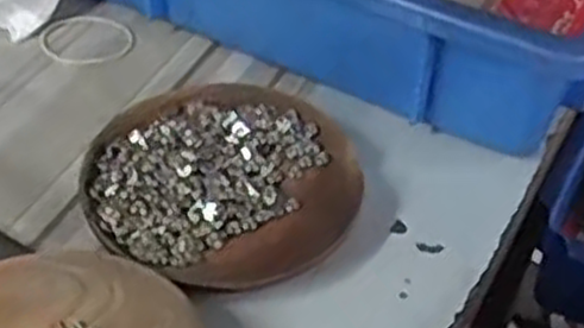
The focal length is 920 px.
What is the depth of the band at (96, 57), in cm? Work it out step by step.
Edges: (38, 47), (135, 36)
Actual span ≈ 5.1 cm
Span in the image = √((135 − 38)² + (47 − 36)²) = 98 px
Distance = focal length × actual span / span in the image = 920 × 5.1 / 98 = 47.9 cm
